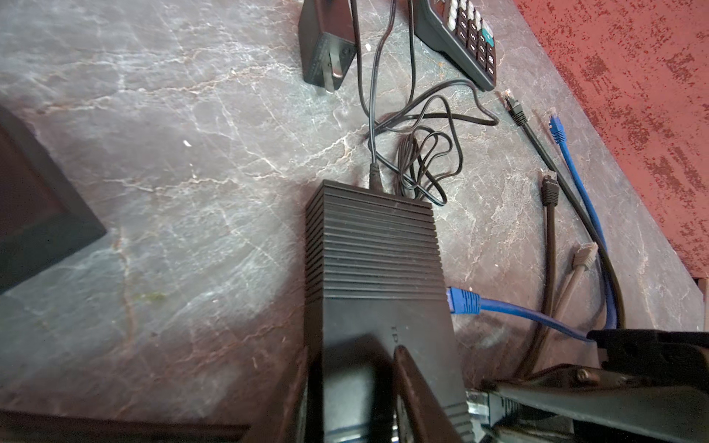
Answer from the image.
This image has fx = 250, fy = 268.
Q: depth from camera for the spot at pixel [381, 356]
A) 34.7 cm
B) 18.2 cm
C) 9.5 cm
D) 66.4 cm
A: C)
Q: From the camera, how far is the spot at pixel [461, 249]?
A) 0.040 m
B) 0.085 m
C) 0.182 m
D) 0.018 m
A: C)
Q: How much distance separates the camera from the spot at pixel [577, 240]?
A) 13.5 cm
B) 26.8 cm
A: B)
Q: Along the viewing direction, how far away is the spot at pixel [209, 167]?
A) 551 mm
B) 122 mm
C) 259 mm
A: B)
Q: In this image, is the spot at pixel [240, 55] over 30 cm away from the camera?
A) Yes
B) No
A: B)
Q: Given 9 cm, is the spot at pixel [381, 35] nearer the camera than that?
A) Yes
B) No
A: B)
